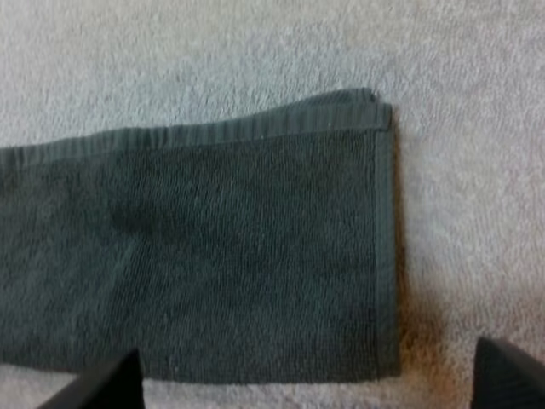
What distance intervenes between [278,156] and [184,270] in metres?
0.085

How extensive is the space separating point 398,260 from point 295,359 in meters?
0.073

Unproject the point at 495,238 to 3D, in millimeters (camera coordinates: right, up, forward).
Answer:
(101, -12, 245)

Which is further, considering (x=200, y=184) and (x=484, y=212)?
(x=200, y=184)

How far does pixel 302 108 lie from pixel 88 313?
0.592 ft

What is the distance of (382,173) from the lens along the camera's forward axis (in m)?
0.267

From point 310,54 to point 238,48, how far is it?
0.049 m

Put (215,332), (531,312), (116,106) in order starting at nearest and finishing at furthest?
1. (531,312)
2. (215,332)
3. (116,106)

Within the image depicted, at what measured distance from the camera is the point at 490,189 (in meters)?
0.250

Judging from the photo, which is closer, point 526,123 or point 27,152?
point 526,123

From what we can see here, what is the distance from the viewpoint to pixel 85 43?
1.241ft

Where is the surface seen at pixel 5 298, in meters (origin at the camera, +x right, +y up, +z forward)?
(-0.185, -0.058, 0.354)

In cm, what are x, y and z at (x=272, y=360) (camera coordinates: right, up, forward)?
(-0.3, -7.7, 27.0)

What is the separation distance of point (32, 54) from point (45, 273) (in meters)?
0.173

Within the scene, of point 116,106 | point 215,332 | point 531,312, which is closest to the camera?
point 531,312

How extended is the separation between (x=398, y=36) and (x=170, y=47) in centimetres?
15.1

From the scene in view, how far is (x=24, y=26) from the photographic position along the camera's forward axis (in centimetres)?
40.9

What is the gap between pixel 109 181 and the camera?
341mm

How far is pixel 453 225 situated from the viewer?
253mm

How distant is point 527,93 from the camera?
253 mm

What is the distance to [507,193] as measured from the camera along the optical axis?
0.247 metres

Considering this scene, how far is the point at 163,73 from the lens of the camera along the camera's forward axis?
1.128 feet

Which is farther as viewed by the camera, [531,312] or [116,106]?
[116,106]
